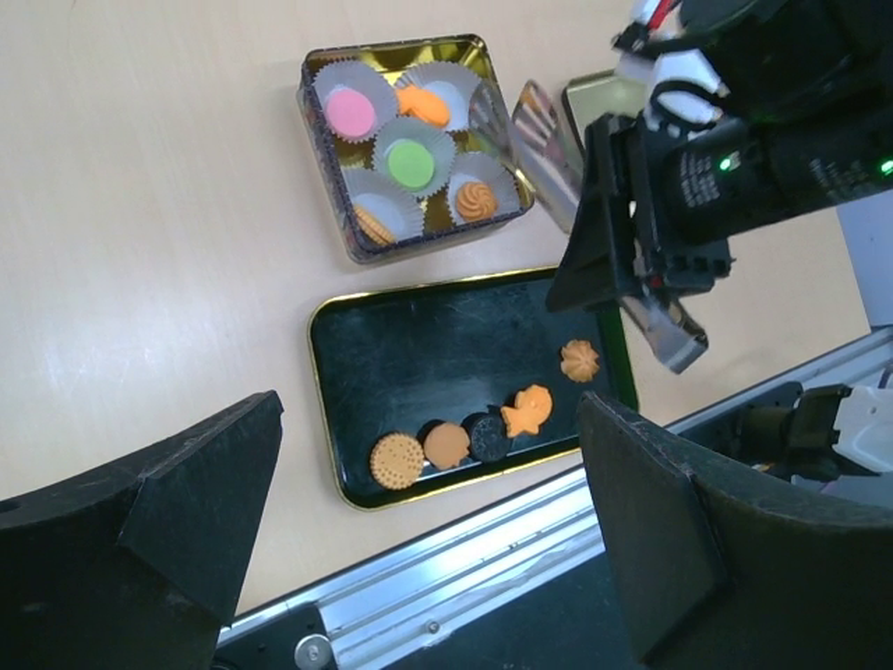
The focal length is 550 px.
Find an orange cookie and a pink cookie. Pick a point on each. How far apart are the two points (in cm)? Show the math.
Orange cookie: at (398, 457), depth ≈ 47.3 cm
Pink cookie: at (349, 108), depth ≈ 47.8 cm
Difference across the image ≈ 30.8 cm
Depth difference = 47.8 - 47.3 = 0.5 cm
Total distance = √(difference across the image² + depth difference²) = √(30.8² + 0.5²) = 30.8 cm
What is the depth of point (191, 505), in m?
0.10
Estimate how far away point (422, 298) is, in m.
0.51
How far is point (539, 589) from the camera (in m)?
0.53
